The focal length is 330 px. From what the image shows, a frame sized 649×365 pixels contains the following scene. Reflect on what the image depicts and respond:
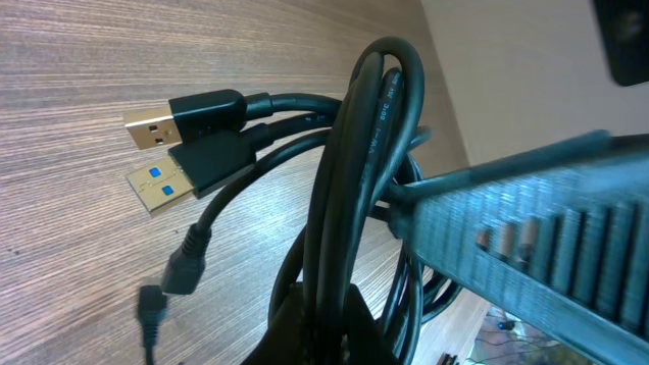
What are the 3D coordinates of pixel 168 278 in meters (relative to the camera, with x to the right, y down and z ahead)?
(-0.091, 0.056, 0.192)

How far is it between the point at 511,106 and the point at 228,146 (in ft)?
2.655

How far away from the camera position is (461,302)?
2.190 ft

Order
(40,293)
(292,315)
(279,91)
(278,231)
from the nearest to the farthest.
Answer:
(292,315), (40,293), (278,231), (279,91)

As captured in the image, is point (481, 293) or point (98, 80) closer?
point (481, 293)

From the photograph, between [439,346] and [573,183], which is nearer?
[573,183]

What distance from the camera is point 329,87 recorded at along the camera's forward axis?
483 millimetres

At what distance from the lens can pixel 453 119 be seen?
822 millimetres

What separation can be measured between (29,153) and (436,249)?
274 millimetres

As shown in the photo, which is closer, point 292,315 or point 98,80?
point 292,315

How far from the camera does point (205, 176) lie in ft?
0.331

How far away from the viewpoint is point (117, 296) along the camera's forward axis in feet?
0.807

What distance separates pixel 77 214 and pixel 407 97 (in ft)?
0.836

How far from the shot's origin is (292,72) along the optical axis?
1.417ft

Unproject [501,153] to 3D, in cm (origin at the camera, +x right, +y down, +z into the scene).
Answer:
(42.4, -7.0, 78.7)

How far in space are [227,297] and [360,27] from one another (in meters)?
0.493

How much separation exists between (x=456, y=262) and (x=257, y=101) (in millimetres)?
79

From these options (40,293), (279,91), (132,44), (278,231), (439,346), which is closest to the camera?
(40,293)

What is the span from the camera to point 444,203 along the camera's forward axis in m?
0.080

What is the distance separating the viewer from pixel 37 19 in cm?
24.4

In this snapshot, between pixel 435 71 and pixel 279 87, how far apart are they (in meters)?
0.520

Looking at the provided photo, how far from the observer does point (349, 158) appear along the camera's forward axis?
0.076m

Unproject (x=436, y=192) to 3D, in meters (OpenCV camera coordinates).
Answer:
(0.027, 0.002, 0.081)
